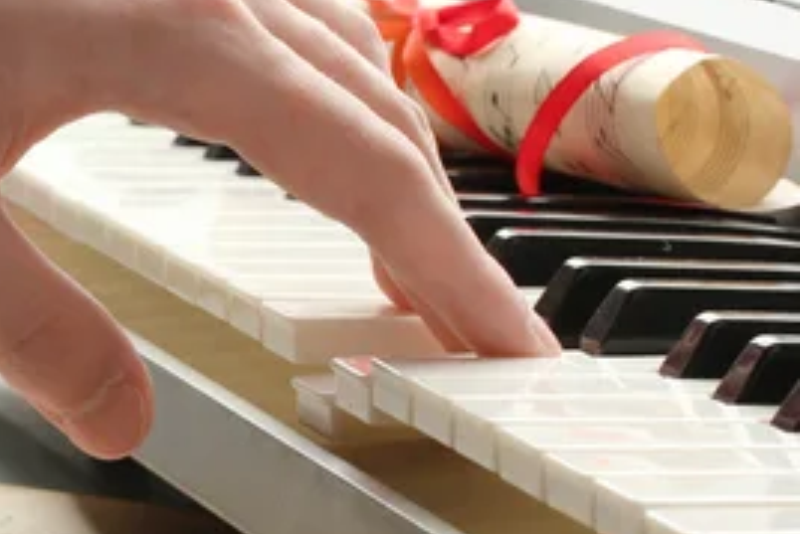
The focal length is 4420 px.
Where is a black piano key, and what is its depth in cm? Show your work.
Position in the image: (607, 207)
Edge pixels: (458, 198), (777, 216)
Apparent size = √((777 − 458)² + (216 − 198)²) = 320 px
Actual size ≈ 8.3 cm
Depth = focal length × actual size ÷ apparent size = 4420 × 8.3 ÷ 320 = 114.6 cm
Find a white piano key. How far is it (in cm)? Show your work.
Position in the image: (580, 410)
Edge pixels: (452, 440), (774, 407)
Apparent size = √((774 − 452)² + (440 − 407)²) = 324 px
Actual size ≈ 6.8 cm
Depth = focal length × actual size ÷ apparent size = 4420 × 6.8 ÷ 324 = 92.8 cm
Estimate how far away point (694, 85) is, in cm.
110.9
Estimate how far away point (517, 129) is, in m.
1.17
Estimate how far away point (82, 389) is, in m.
0.94
